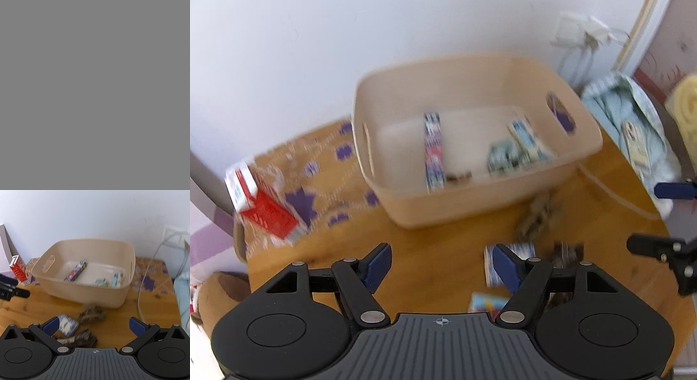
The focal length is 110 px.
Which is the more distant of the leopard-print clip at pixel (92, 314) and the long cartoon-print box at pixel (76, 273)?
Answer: the long cartoon-print box
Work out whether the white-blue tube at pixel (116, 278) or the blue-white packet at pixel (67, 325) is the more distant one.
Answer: the white-blue tube
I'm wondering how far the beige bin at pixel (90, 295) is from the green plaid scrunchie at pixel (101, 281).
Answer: 0.114 m
